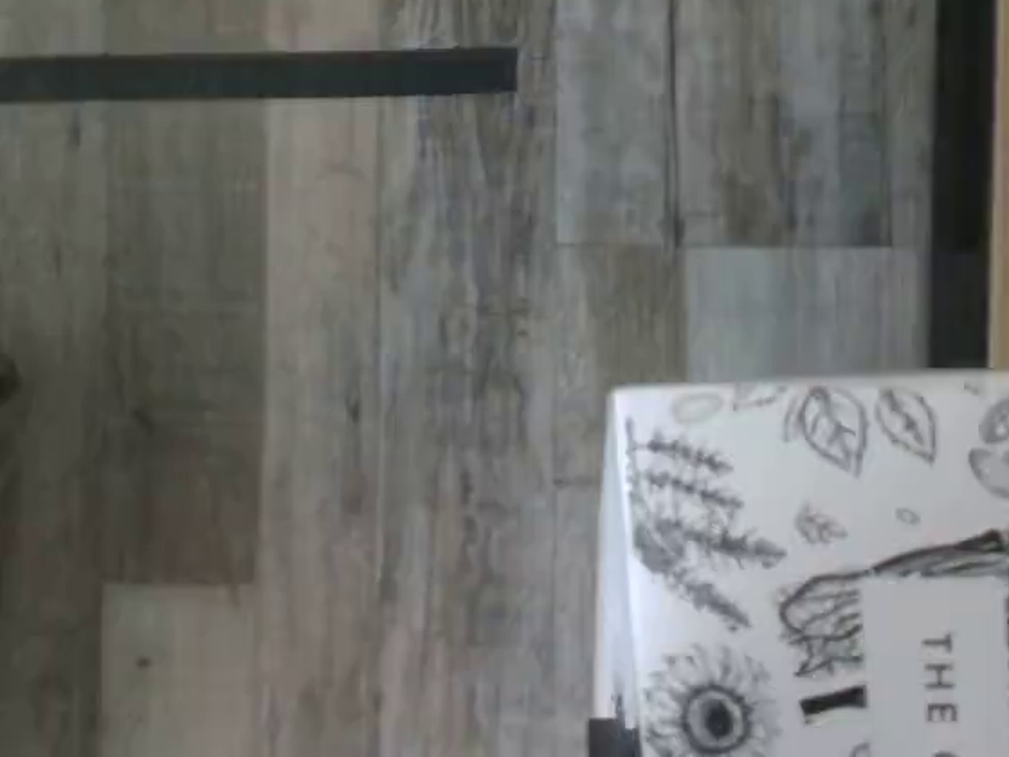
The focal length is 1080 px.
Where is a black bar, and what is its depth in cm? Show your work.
Location: (253, 72)
Opposite edges: (258, 53), (258, 98)
Size in pixels = 98 - 53 = 45 px
Physical size ≈ 1.8 cm
Distance = focal length * physical size / size in pixels = 1080 * 1.8 / 45 = 43.2 cm
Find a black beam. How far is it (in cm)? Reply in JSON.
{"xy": [966, 128], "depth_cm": 43.4}
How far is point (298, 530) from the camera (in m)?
0.441
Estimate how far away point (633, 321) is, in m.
0.438
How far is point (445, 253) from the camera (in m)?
0.441
